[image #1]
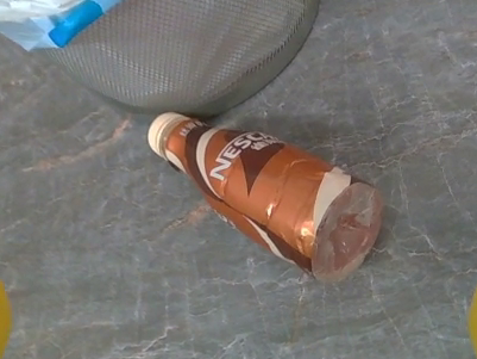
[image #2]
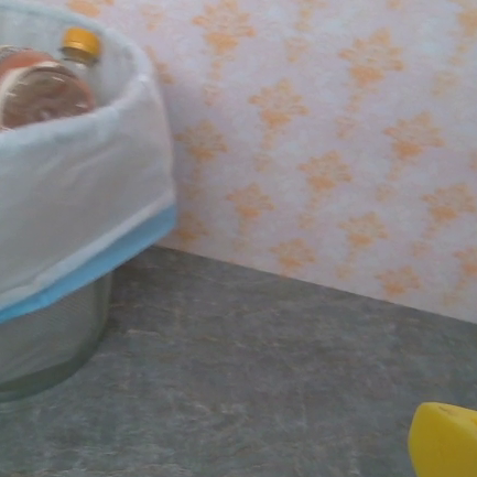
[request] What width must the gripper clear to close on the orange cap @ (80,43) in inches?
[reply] Roughly 1.2 inches
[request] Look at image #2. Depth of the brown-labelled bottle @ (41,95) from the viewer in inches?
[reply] Roughly 9.4 inches
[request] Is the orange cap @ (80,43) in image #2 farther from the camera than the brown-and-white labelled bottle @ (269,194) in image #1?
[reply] Yes
